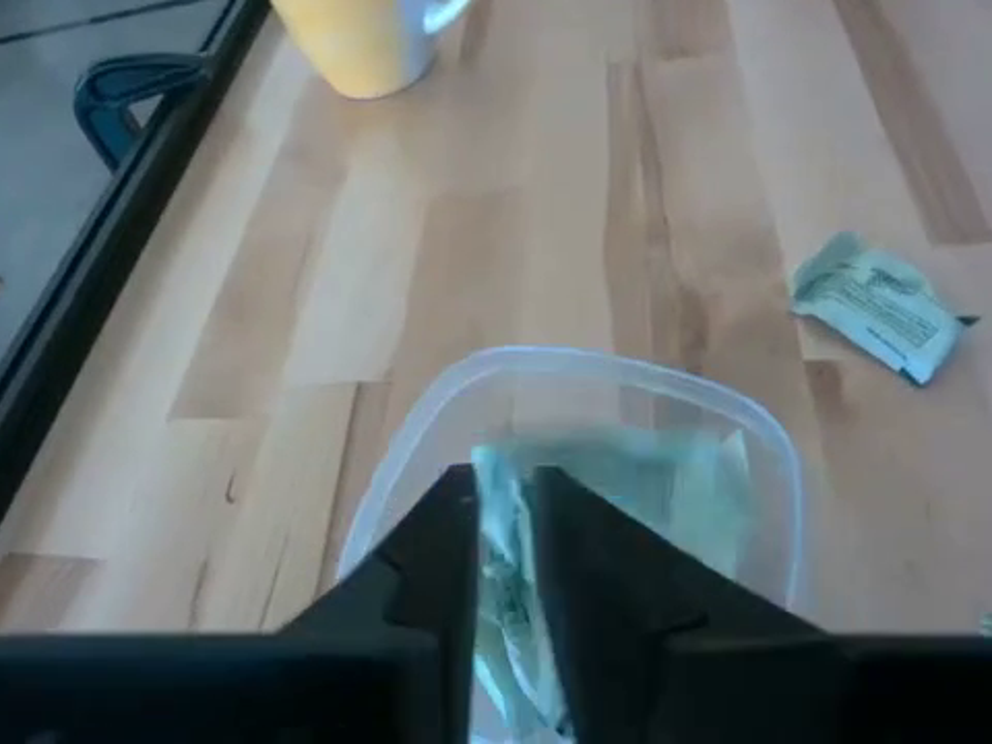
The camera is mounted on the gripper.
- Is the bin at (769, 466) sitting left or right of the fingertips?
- That's right.
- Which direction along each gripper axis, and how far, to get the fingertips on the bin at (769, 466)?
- Move 8.0 centimetres to the right, 3.0 centimetres down and 6.9 centimetres forward.
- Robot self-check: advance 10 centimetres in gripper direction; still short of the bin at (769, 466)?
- no
